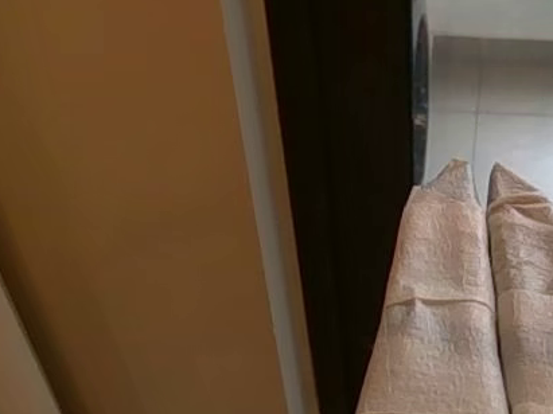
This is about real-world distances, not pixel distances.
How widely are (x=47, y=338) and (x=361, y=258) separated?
10.69 inches

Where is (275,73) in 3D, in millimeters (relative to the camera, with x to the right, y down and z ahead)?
(2, -95, 650)

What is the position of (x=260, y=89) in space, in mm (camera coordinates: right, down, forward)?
(-9, -80, 627)

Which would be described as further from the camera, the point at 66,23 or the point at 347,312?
the point at 347,312

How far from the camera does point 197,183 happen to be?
0.63 meters

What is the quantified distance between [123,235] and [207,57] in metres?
0.17

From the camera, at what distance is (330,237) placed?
29.73 inches

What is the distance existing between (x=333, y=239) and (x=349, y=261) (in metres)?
0.03

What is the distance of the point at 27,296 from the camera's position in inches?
28.87

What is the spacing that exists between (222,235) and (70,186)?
112mm

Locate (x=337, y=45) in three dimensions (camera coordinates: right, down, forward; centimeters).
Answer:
(4.6, -11.5, 64.0)

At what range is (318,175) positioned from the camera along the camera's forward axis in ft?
2.33

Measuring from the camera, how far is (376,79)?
655 mm

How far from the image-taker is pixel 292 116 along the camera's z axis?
0.67 meters

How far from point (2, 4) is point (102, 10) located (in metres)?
0.06

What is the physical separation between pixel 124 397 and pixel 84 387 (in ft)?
0.12

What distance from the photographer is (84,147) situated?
0.63m

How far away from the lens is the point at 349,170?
0.71 meters

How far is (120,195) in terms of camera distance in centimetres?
64.9
